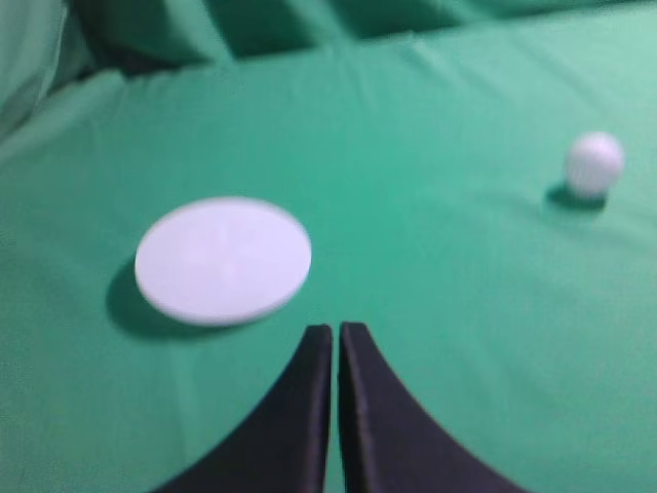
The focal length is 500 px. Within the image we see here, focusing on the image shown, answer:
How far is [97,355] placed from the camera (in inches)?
11.64

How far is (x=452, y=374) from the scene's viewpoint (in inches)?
10.58

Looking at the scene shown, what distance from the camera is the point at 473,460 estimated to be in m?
0.068

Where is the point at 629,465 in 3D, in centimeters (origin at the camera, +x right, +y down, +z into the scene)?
(13.3, 10.5, 22.5)

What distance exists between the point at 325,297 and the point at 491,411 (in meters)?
0.117

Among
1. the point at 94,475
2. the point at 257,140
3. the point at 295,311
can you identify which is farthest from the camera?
the point at 257,140

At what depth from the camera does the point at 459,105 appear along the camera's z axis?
511 mm

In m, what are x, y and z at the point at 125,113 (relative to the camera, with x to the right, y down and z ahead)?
(-0.225, -0.128, 0.564)

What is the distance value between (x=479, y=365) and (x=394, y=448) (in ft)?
0.714

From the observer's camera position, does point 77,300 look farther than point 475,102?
No

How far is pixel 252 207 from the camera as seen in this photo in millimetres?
388

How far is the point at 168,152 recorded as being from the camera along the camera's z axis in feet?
1.591

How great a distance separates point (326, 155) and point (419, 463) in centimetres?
40.3

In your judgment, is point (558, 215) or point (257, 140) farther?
point (257, 140)

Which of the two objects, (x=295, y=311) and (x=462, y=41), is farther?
(x=462, y=41)

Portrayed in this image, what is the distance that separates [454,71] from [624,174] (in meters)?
0.245

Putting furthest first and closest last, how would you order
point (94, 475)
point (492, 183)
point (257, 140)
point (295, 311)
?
1. point (257, 140)
2. point (492, 183)
3. point (295, 311)
4. point (94, 475)

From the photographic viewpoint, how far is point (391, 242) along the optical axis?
0.356 metres

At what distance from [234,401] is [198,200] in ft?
0.647

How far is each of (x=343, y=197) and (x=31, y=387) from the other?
0.242 metres

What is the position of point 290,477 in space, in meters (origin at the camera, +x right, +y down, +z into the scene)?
(-0.005, 0.030, 0.062)

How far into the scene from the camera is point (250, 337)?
29.8 centimetres

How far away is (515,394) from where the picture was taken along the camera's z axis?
0.842ft
